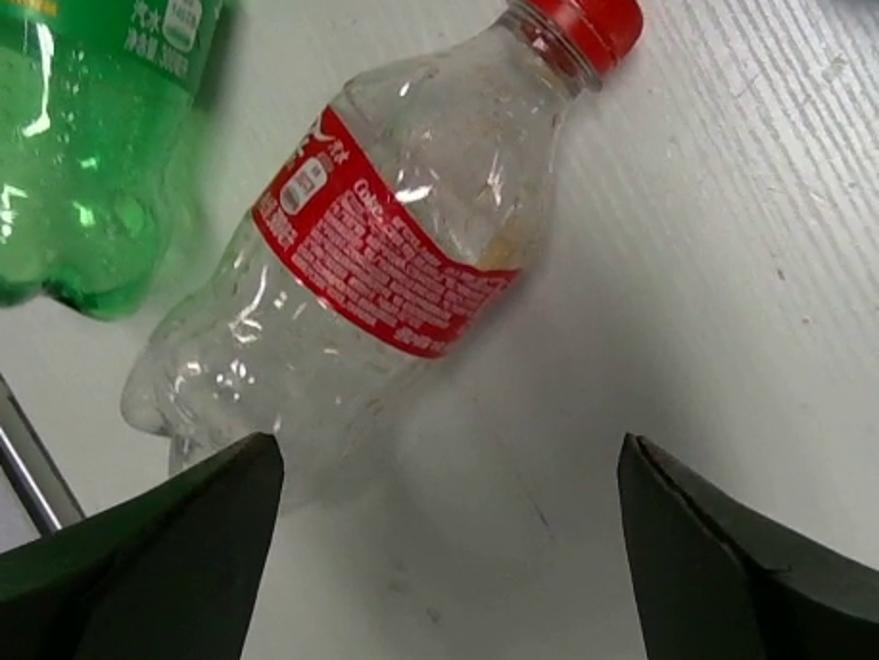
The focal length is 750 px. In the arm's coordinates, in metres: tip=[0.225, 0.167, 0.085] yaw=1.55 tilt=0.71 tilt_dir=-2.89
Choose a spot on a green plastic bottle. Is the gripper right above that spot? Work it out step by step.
Green plastic bottle: at (66, 108)
Spot straight below the gripper: (515, 376)
Offset right in the image ≈ -0.099 m
Offset up in the image ≈ 0.070 m
Image right, in the arm's axes = (cos(yaw), sin(yaw)) = (cos(1.55), sin(1.55)) = (0.021, 1.000)
Image up, in the arm's axes = (-sin(yaw), cos(yaw)) = (-1.000, 0.021)
Move = offset right × image right + offset up × image up = -0.099 × (0.021, 1.000) + 0.070 × (-1.000, 0.021) = (-0.072, -0.098) m
Target = tip + move = (0.225, 0.167) + (-0.072, -0.098) = (0.153, 0.069) m
Length of the move = √((-0.072)² + (-0.098)²) = 0.122 m
Lined up (within 0.02 m)? 0.122 ≥ 0.02, so no
